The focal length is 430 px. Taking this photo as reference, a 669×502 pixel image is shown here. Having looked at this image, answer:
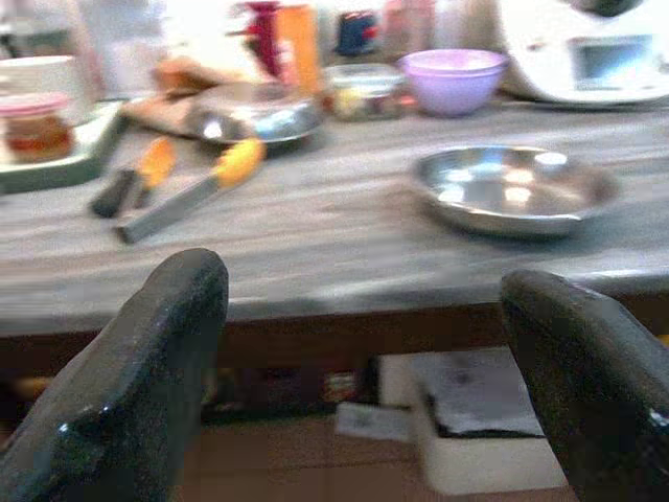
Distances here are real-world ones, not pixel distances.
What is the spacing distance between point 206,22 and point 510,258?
760mm

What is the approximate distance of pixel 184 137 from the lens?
1.892ft

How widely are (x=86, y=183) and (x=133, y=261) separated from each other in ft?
0.639

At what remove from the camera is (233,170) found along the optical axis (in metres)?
0.412

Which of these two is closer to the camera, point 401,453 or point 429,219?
point 429,219

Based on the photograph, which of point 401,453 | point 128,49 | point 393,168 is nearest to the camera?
point 393,168

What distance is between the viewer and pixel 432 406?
2.530ft

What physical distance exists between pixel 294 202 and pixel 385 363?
2.020ft

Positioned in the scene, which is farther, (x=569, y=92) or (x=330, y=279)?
(x=569, y=92)

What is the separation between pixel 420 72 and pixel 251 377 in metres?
0.695

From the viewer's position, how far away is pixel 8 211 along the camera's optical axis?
1.322 feet

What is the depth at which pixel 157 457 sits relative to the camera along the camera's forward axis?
0.065m

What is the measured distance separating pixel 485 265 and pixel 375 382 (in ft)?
2.443

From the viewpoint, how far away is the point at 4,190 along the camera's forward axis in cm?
43.3

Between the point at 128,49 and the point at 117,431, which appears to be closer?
the point at 117,431

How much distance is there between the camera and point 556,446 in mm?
78

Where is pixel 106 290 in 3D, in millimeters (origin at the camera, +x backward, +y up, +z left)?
(-291, -27, 159)

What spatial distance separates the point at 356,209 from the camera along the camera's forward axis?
375 mm

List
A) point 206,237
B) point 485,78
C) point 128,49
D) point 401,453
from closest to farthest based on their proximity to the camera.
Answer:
point 206,237 < point 485,78 < point 128,49 < point 401,453

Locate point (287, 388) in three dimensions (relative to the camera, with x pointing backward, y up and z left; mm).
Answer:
(-966, -311, 113)

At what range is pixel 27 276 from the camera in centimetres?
30.9

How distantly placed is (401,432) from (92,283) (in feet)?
2.679

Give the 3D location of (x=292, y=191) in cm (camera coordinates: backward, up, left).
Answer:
(-41.1, 5.7, 4.4)
